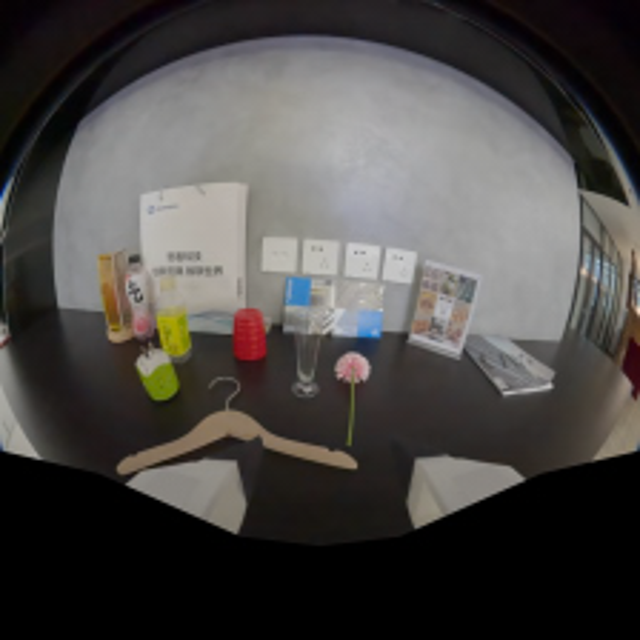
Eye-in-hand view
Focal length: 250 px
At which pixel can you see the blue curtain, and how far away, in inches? not in view
distance from camera to the metal hook? 11.9 inches
depth from camera for the spot at (x=221, y=361) 18.7 inches
Range to the thin green stem? 16.8 inches
Give the pixel coordinates of a taller yellow-green container. (x=175, y=332)
Where in the image do you see a red ribbed cylinder, and how far from the camera (in inches)? (x=250, y=335), 18.5 inches
